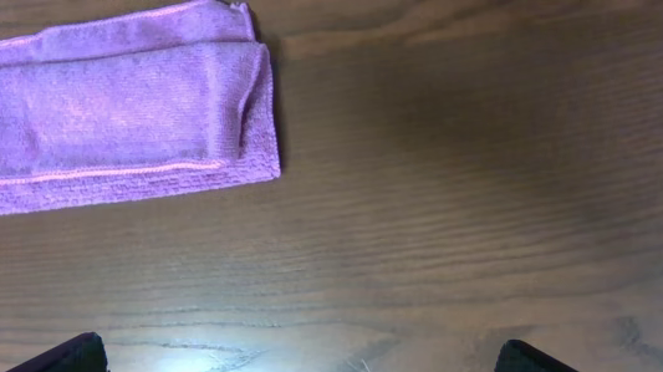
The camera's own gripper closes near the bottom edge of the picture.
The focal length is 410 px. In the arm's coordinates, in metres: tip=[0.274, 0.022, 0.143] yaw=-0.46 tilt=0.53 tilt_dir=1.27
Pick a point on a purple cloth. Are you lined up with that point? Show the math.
Purple cloth: pixel (106, 111)
Spot straight below the gripper: (321, 302)
Offset right in the picture ≈ -0.133 m
Offset up in the picture ≈ 0.117 m
Picture right, in the arm's axes = (cos(yaw), sin(yaw)) = (cos(-0.46), sin(-0.46)) = (0.896, -0.444)
Picture up, in the arm's axes = (-sin(yaw), cos(yaw)) = (0.444, 0.896)
Move = offset right * picture right + offset up * picture up = -0.133 * (0.896, -0.444) + 0.117 * (0.444, 0.896) = (-0.067, 0.164) m
Goal = tip + move = (0.274, 0.022) + (-0.067, 0.164) = (0.207, 0.186) m
Distance to move = sqrt((-0.067)^2 + 0.164^2) = 0.177 m
Lined up (within 0.02 m)? 0.177 >= 0.02, so no
